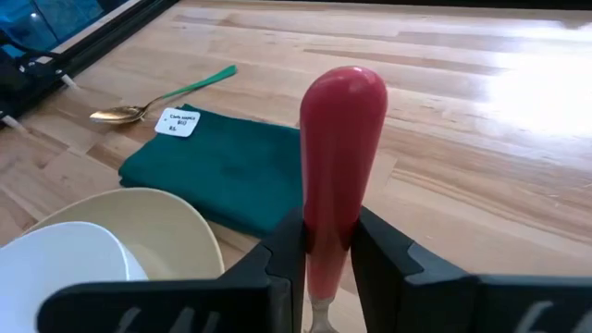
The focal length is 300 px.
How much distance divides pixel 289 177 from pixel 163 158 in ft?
0.50

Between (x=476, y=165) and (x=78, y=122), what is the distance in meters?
0.53

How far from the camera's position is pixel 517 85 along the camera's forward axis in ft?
1.02

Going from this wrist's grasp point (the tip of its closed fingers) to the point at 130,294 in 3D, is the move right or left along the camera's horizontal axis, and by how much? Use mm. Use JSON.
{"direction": "left", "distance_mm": 30}

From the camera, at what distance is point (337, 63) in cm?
39.9

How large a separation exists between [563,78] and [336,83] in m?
0.36

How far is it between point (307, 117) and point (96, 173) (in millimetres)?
391

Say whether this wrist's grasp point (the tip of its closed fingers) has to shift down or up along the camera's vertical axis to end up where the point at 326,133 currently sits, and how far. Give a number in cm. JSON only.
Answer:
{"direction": "up", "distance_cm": 2.6}

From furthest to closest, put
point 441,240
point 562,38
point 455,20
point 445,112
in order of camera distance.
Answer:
point 455,20, point 562,38, point 445,112, point 441,240

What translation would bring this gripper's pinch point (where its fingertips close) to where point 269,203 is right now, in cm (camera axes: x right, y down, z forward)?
(-4.0, 1.4, 16.8)

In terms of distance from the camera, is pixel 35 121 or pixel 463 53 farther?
pixel 35 121

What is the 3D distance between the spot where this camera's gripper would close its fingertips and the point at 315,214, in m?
0.03

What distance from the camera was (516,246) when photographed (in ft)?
0.72

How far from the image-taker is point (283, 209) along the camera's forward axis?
0.27 metres

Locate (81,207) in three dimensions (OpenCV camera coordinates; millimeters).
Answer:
(-212, 38, 288)

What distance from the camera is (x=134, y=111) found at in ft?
1.35

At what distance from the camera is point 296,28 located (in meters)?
0.48

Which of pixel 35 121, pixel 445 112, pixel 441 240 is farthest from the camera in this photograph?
pixel 35 121

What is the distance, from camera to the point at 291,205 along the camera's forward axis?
0.888 feet

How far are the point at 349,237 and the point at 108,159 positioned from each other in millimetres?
384

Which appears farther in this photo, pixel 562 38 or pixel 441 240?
pixel 562 38

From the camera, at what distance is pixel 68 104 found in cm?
49.0

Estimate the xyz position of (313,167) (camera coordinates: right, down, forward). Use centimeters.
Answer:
(0.3, 0.0, 7.5)

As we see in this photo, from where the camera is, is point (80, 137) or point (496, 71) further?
point (80, 137)

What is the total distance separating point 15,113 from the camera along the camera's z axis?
1.604 ft

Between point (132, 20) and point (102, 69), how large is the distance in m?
0.15

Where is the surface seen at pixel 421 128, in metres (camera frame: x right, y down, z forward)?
(0.120, -0.040, 0.304)
